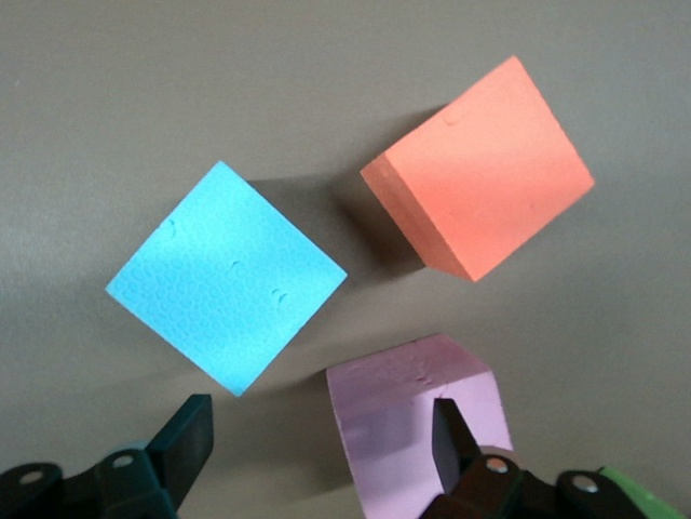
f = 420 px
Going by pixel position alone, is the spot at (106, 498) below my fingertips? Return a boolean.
True
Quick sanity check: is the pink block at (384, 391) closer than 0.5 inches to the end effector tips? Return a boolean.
False
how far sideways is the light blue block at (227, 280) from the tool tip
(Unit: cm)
3.2 centimeters to the left
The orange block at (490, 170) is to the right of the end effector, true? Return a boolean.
True
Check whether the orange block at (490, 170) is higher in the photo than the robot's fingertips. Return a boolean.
True
